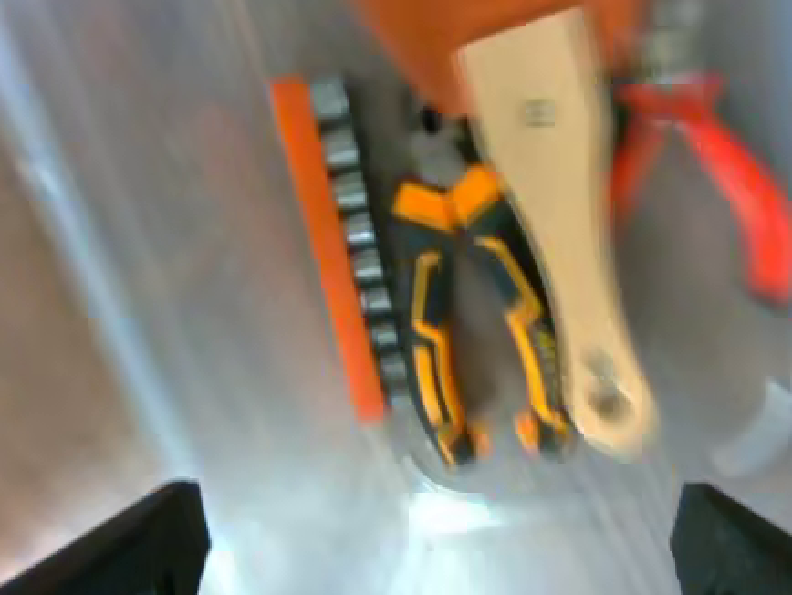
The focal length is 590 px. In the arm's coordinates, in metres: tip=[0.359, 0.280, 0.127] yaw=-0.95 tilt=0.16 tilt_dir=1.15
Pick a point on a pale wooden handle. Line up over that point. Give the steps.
Pale wooden handle: pixel (557, 205)
Spot straight below the gripper: (463, 282)
Error right in the image ~ 0.029 m
Error up in the image ~ 0.034 m
Image right, in the arm's axes = (cos(yaw), sin(yaw)) = (cos(-0.95), sin(-0.95)) = (0.582, -0.813)
Image up, in the arm's axes = (-sin(yaw), cos(yaw)) = (0.813, 0.582)
Move = error right * image right + error up * image up = 0.029 * (0.582, -0.813) + 0.034 * (0.813, 0.582) = (0.045, -0.004) m
Goal = tip + move = (0.359, 0.280) + (0.045, -0.004) = (0.404, 0.276) m
Length of the move = sqrt(0.045**2 + (-0.004)**2) = 0.045 m
Lined up already (within 0.02 m)? 0.045 >= 0.02, so no
